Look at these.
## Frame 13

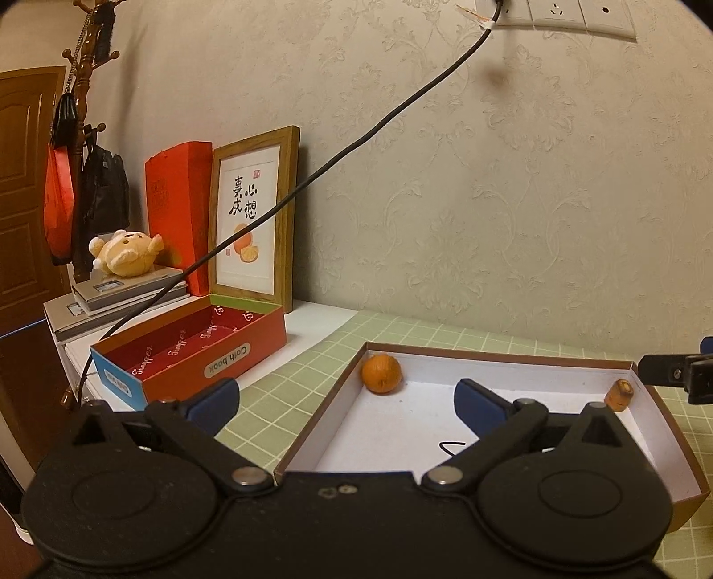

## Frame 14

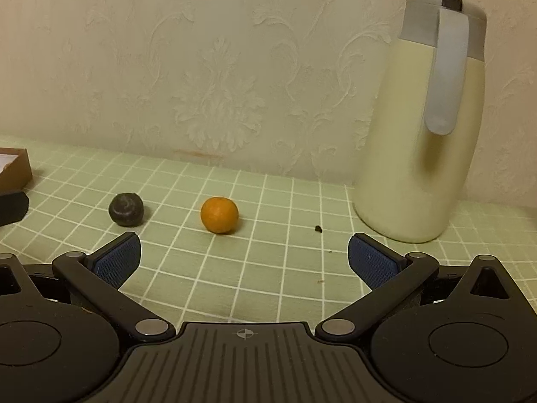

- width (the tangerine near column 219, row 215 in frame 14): 0.04m
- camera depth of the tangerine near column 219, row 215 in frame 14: 0.32m
